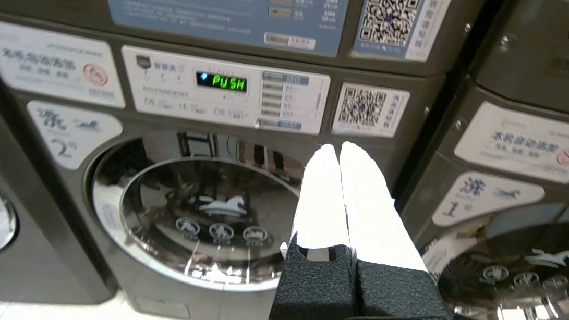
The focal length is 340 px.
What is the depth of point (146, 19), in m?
0.413
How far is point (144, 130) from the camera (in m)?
0.541
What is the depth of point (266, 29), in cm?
41.6
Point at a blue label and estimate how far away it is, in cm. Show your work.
Pixel: (278, 14)
Endpoints: (112, 18), (344, 18)
Size in the image = 344 − 112 = 232 px
Physical size ≈ 28.2 cm
Distance = focal length × physical size / size in the image = 340 × 28.2 / 232 = 41.3 cm
